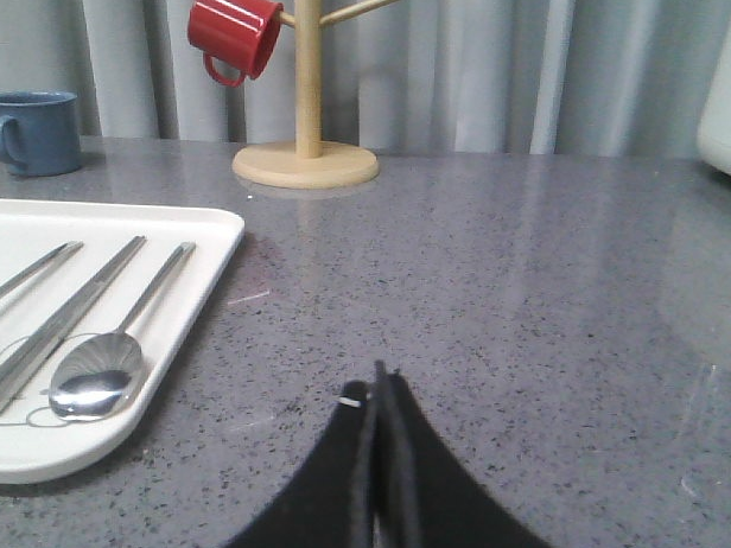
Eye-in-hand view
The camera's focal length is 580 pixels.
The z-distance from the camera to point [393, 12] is 631 mm.
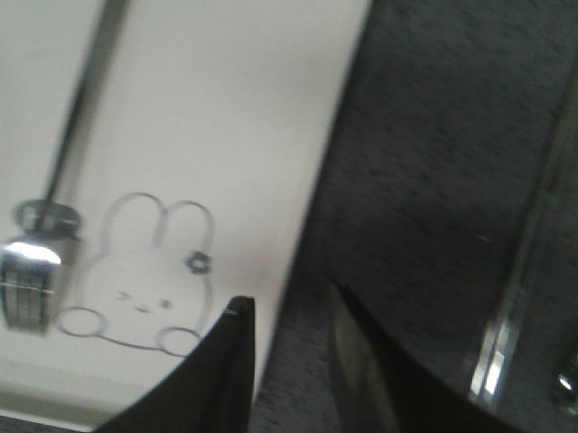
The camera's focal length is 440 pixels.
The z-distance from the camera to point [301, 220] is 204 mm.
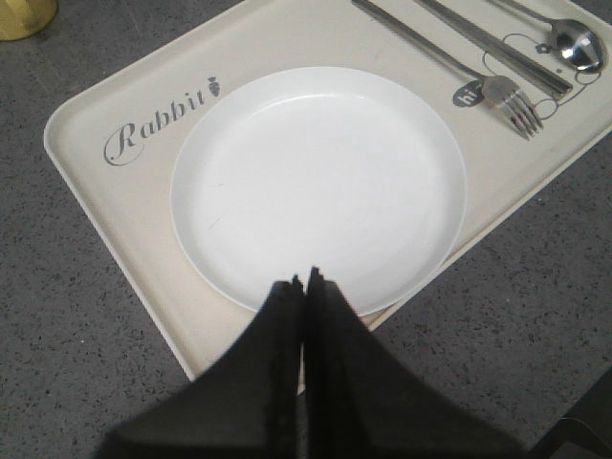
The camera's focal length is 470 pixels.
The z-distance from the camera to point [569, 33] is 352 mm.
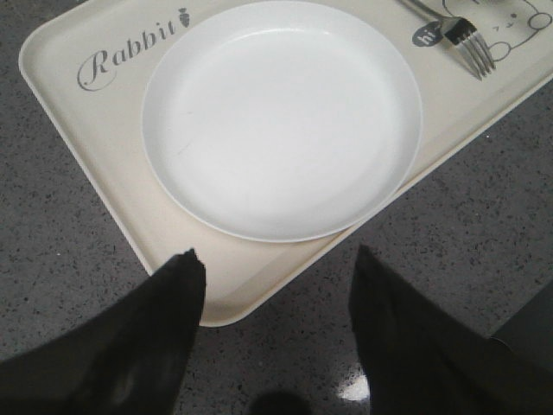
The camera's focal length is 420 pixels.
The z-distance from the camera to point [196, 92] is 308 mm.
